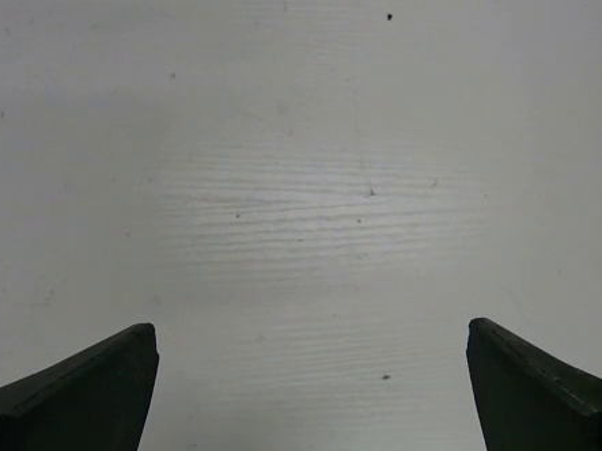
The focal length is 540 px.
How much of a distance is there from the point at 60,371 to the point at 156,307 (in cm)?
17.3

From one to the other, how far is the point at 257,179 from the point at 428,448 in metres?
0.174

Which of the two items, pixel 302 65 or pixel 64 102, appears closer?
pixel 64 102

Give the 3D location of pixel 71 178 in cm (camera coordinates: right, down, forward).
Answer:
(-11.7, -2.4, 28.3)

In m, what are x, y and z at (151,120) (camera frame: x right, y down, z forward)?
(-0.079, -0.055, 0.293)

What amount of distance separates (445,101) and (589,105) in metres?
0.095

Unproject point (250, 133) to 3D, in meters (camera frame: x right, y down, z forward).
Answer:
(-0.027, -0.049, 0.298)

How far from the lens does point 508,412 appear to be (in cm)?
10.9

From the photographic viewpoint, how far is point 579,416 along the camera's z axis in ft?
0.254

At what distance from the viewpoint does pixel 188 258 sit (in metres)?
0.283

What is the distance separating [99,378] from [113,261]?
173 millimetres

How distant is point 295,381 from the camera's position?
279 millimetres

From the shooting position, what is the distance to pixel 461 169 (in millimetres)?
311

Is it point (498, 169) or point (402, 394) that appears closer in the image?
point (402, 394)

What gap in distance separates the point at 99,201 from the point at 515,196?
23.2 cm

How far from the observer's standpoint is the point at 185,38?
303mm

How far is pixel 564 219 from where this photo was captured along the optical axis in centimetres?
31.4

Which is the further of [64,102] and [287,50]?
[287,50]

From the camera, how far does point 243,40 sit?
12.08 inches

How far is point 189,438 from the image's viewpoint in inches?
10.56

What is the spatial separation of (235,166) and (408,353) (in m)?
0.139
